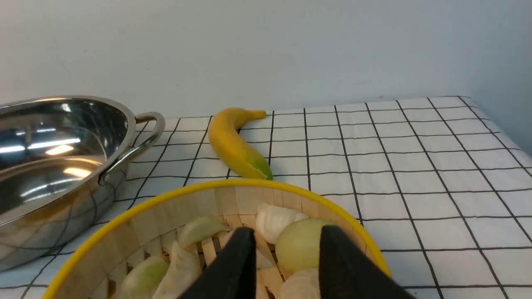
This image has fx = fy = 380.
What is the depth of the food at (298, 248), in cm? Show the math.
Real span ≈ 4.0 cm
Endpoints: (290, 271), (310, 218)
Span in pixels = √((310 - 290)² + (271 - 218)²) = 57 px
Distance from the camera = focal length × real span / span in pixels = 380 × 4.0 / 57 = 26.7 cm
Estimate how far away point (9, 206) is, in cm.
39.5
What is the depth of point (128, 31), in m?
0.501
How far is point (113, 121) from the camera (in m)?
0.414
